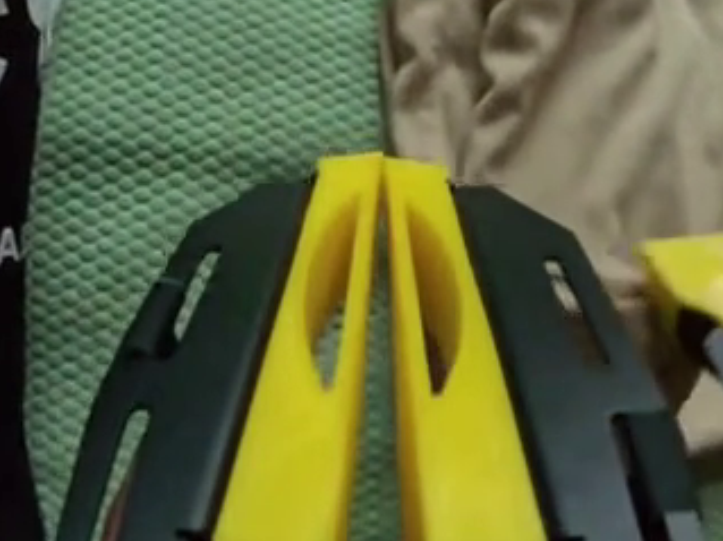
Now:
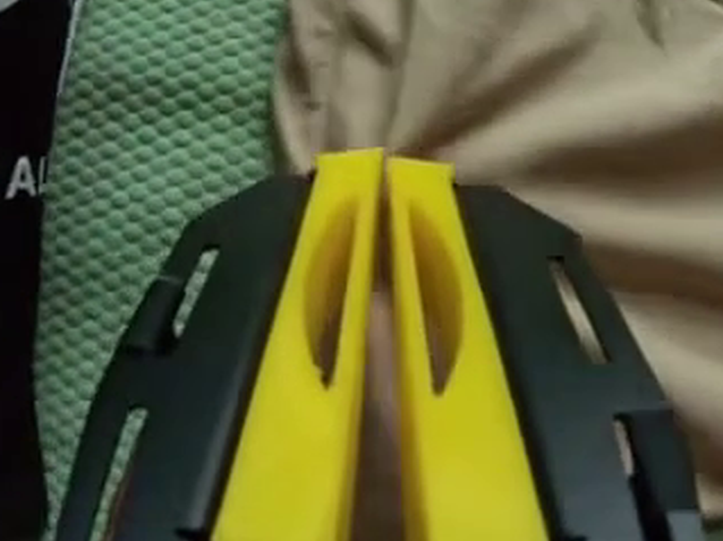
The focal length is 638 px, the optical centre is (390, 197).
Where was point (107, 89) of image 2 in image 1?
[70, 151]
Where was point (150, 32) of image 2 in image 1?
[107, 97]
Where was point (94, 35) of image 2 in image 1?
[55, 100]
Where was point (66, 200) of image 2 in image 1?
[40, 256]
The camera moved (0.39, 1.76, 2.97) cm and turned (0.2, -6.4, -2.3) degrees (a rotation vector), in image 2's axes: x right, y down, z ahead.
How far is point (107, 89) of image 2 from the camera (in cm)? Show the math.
In image 1: (70, 151)
Lens distortion: too large to triangulate
Depth ≈ 21.4 cm
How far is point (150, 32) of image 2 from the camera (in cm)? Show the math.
In image 1: (107, 97)
Lens distortion: too large to triangulate
Depth ≈ 21.9 cm
